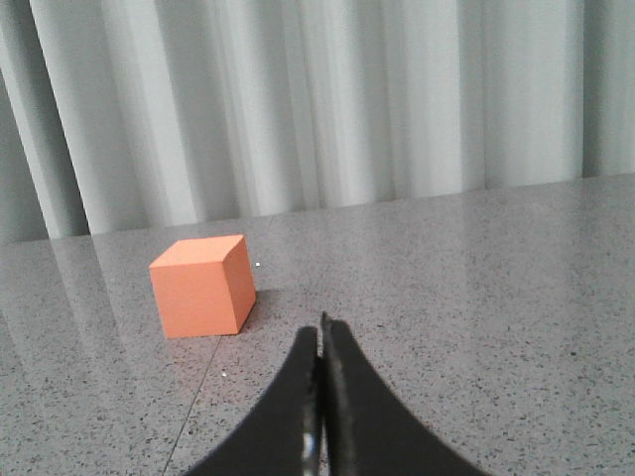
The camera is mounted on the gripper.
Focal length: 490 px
Operator: For alignment with the orange cube, would you move the gripper left or right? Tell me briefly.
Robot: Left, as far as I can tell.
Operator: How far forward along the tool axis does the orange cube sit relative to the gripper's fingertips? Answer in a sentence.
Robot: It's 23.7cm.
